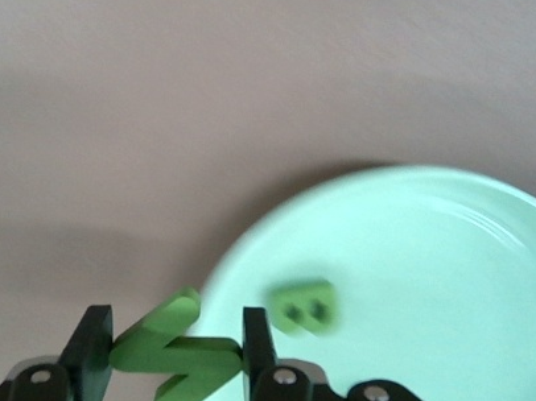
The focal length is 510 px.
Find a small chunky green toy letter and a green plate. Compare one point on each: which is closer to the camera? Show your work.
Small chunky green toy letter: at (201, 364), depth ≈ 14.8 cm
Green plate: at (477, 302), depth ≈ 24.7 cm
Compare the depths: 14.8 < 24.7
Answer: small chunky green toy letter
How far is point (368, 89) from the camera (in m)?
0.234
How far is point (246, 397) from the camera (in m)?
0.140
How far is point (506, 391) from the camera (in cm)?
25.6
